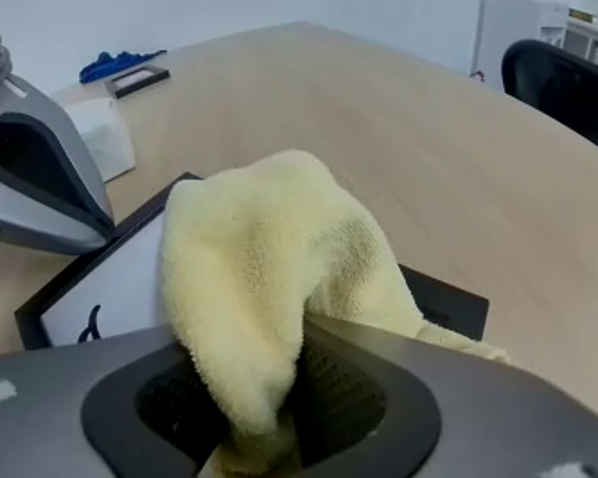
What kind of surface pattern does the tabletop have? Pale wood grain
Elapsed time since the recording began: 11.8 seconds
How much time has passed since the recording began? 11.8 seconds
Length of the straight line joining the cloth at (243, 252) and the surface at (67, 44)? Roughly is fine. A straight line from the cloth at (243, 252) to the surface at (67, 44) would be 939mm long.
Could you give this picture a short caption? Gripper holding a fuzzy cloth over a table
Has the cloth at (243, 252) got more than 180mm of space between it and the camera? No
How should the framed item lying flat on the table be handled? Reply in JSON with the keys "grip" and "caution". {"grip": "hold it by the dark outer edges", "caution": "avoid pressing on or scratching the white panel"}
